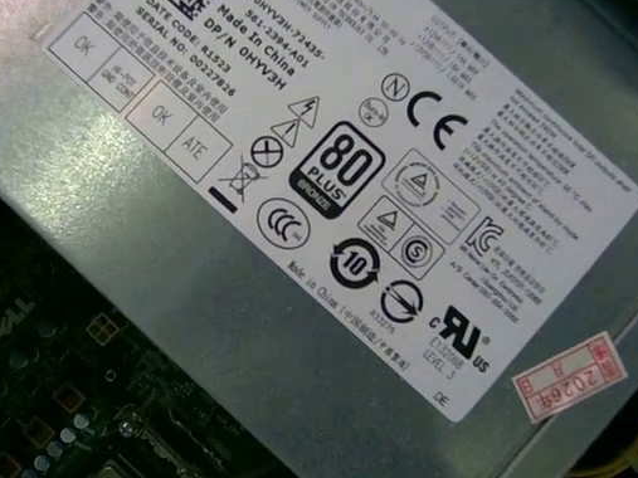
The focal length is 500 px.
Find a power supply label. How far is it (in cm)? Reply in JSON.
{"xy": [356, 135], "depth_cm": 6.9}
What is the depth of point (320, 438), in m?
0.07
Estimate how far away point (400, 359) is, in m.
0.07
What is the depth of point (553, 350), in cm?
6.8
